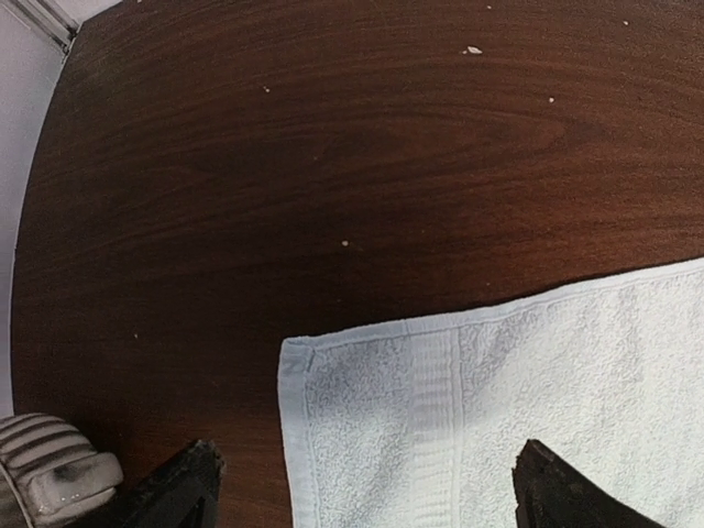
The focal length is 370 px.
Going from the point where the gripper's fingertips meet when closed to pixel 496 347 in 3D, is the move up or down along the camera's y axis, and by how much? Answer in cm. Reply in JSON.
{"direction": "up", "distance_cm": 2.1}

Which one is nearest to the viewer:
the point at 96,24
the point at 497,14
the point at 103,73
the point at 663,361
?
the point at 663,361

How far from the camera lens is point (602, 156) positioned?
0.550 feet

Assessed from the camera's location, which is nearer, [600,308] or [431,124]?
[600,308]

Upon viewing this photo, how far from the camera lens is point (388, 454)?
15.5 centimetres

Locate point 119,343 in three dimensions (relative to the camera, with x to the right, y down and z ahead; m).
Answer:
(-0.141, 0.040, 0.182)

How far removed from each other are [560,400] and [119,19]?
0.46 meters

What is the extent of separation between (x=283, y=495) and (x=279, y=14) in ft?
0.97

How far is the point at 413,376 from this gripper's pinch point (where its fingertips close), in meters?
0.07

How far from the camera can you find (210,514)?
0.08m

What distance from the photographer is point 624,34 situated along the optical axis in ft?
0.59

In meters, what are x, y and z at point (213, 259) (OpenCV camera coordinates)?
(-0.077, -0.008, 0.183)

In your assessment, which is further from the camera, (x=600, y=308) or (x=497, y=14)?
(x=497, y=14)

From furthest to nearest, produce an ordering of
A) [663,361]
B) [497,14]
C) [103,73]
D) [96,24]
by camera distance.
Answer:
[96,24]
[103,73]
[497,14]
[663,361]

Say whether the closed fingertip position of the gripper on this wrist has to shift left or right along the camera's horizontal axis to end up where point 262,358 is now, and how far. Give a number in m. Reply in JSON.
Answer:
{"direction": "left", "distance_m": 0.049}

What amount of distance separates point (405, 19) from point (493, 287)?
0.579 ft

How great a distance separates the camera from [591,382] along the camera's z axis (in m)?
0.15

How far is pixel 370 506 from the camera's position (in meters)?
0.15

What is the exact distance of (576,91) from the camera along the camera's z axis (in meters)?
0.18

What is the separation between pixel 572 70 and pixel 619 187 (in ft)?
0.26

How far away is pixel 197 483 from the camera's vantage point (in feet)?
0.26

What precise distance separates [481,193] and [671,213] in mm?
118

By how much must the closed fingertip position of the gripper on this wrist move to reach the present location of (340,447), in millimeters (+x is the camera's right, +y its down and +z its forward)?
(-11, 26, 65)

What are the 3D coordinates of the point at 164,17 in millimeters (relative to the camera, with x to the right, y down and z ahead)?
(-168, -220, 232)

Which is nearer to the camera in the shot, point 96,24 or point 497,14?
point 497,14

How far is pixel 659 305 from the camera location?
15.0cm

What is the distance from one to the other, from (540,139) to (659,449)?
0.587ft
